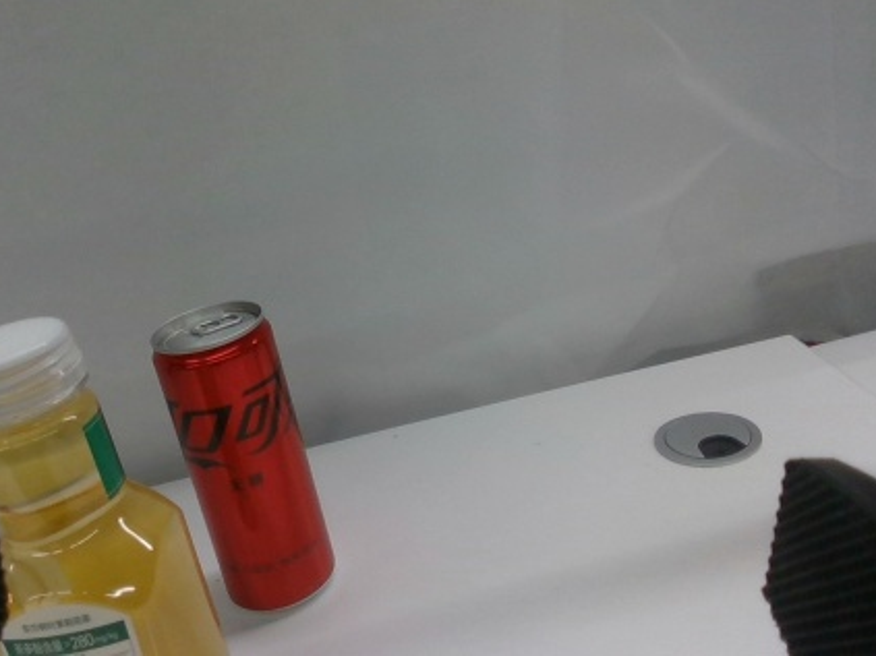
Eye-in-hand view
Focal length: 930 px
Tell me whether the hand should shift up or down, as the wrist camera sees it, to point at the yellow bottle. Seen from the hand camera, aiming at the yellow bottle calls for a shift down.
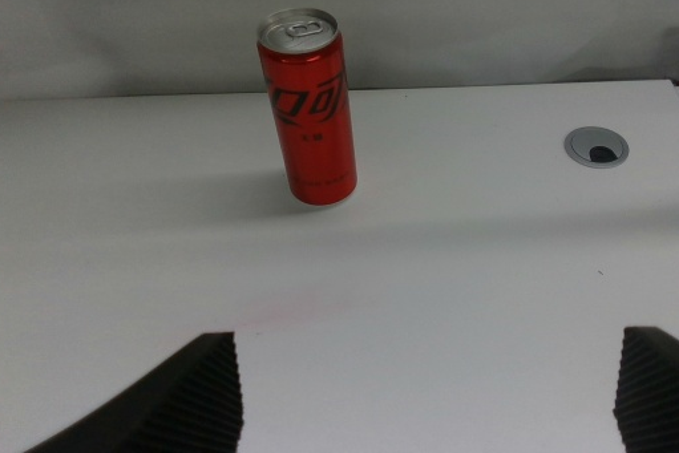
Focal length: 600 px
Tell me whether the hand should shift up or down, as the wrist camera sees it, to point at the red can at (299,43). Seen from the hand camera, aiming at the red can calls for a shift up.
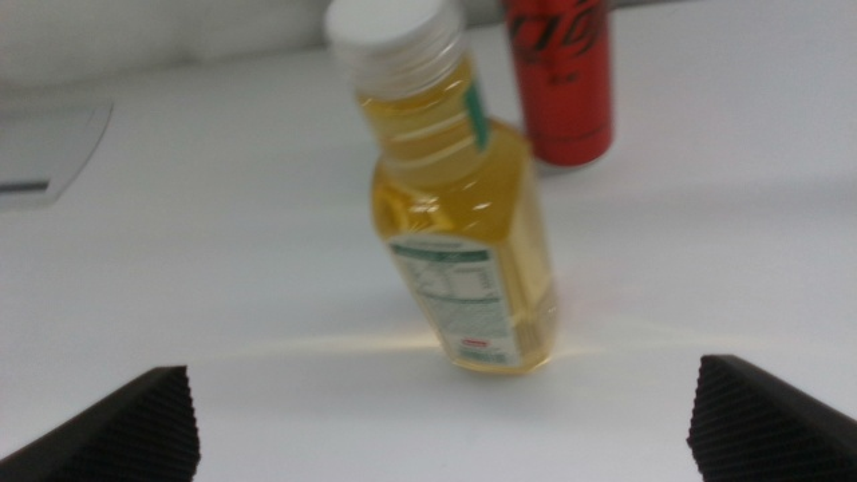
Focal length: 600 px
Tell me whether the hand should shift up or down, as the wrist camera sees it, to point at the red can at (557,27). Seen from the hand camera, aiming at the red can calls for a shift up.
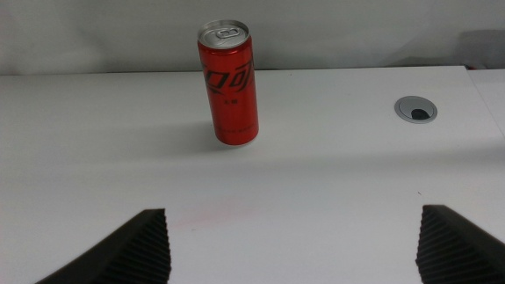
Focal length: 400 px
Tell me whether the hand should shift up or down, as the wrist camera sees it, to point at the red can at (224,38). Seen from the hand camera, aiming at the red can calls for a shift up.
